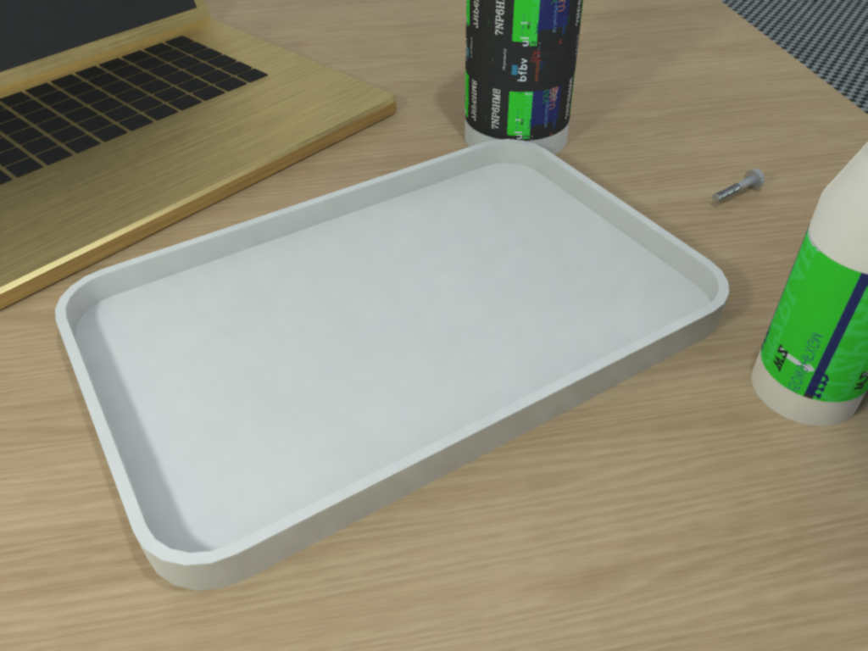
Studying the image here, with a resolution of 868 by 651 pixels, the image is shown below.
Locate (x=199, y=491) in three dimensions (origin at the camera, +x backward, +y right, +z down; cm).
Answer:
(-29.0, -9.1, 6.4)

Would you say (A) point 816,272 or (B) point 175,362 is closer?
(A) point 816,272

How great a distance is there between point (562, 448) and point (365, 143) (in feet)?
0.890

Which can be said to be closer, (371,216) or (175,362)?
(175,362)

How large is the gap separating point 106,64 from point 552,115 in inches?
13.45

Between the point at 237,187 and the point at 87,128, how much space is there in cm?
12.4

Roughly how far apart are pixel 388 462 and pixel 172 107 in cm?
33.5

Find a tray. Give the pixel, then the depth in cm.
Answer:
[366, 347], 34.7 cm

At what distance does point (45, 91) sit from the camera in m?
0.529

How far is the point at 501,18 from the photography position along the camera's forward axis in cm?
41.5

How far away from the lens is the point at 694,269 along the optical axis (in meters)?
0.373

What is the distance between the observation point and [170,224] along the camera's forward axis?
0.425 m

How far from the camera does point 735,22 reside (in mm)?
635

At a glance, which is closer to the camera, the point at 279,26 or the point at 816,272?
the point at 816,272

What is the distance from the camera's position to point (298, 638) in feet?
0.818

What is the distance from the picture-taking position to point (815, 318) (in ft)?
0.926

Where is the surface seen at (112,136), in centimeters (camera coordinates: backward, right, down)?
(-48.0, -20.6, -12.2)

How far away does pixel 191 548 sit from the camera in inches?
10.68
